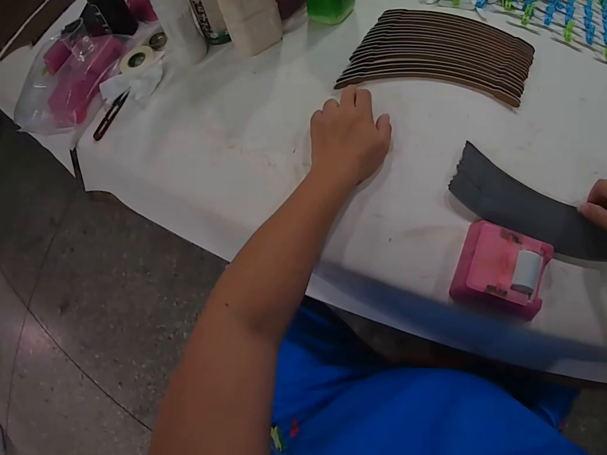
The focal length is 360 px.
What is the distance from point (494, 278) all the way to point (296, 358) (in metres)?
0.31

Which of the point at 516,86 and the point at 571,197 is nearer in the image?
the point at 571,197

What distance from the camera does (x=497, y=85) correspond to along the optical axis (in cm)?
47.0

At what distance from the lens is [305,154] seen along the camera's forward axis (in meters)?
0.49

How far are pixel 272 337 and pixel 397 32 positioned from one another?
1.712 feet

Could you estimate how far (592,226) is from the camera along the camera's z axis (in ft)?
1.21

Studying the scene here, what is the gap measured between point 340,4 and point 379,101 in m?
0.21

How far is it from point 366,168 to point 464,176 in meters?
0.14

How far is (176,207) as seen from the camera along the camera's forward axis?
51.5cm

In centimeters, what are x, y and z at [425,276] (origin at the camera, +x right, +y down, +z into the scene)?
(14.5, 6.1, 41.2)

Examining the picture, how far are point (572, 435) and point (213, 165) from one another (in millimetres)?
1258

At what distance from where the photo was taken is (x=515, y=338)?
381mm

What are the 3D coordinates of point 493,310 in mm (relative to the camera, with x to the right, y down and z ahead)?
(222, 105, 376)

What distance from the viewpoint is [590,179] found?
397 millimetres

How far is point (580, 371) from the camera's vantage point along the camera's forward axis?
1.169 feet

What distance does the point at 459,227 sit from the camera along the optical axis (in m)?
0.42

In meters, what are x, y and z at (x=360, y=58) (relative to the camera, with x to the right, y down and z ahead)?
(0.084, -0.273, 0.527)

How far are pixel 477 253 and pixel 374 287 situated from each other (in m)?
0.13

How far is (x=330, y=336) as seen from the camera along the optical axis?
53.6 cm
